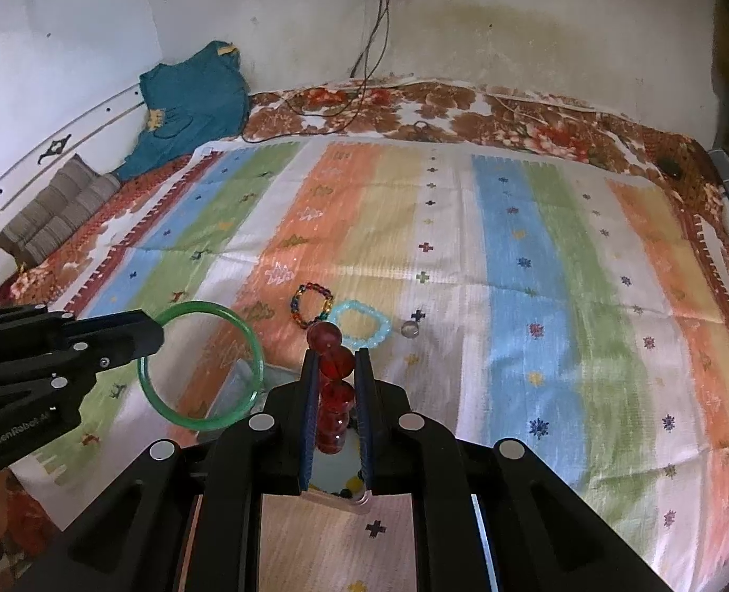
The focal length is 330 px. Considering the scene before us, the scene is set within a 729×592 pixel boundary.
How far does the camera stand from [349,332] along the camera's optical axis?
36.2cm

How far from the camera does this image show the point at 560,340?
0.327 m

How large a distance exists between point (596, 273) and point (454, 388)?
0.972ft

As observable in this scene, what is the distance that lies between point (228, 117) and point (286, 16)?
0.413 metres

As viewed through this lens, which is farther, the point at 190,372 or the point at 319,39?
the point at 319,39

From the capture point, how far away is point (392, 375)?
1.055 feet

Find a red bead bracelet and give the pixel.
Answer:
(332, 356)

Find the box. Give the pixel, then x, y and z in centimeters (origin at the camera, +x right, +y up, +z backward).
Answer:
(343, 482), at (-1.6, -16.3, -25.0)

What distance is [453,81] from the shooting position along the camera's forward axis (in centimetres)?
78.8

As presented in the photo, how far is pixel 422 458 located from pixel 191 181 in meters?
0.781

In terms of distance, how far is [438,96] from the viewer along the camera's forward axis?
0.779 meters

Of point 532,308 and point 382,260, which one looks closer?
point 532,308

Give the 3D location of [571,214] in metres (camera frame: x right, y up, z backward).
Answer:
(0.375, 0.141, -0.485)

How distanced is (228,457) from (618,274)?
53.8 cm

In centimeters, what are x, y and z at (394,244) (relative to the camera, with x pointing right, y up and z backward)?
(4.2, 7.2, -44.7)

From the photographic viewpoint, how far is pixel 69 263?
1.568ft

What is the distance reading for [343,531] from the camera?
217 millimetres

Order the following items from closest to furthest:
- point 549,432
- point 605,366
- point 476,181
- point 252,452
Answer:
1. point 252,452
2. point 549,432
3. point 605,366
4. point 476,181

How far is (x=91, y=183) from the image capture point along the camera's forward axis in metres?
0.631
